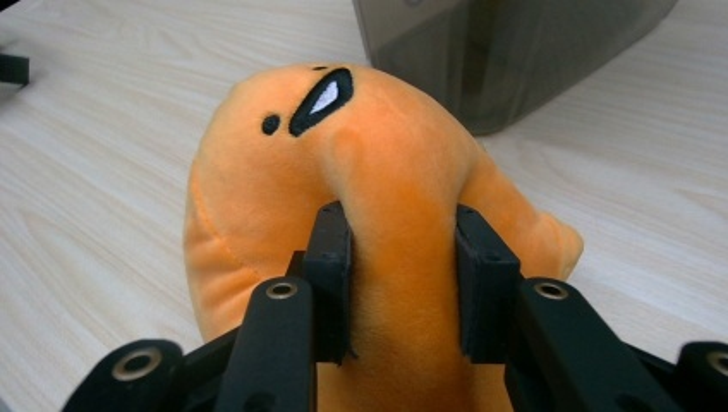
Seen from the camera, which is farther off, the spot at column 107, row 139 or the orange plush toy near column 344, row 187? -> The spot at column 107, row 139
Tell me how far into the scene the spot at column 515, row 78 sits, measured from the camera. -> 19.8 cm
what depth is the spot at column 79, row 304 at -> 20.6 cm
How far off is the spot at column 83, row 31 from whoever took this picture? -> 37.3 cm
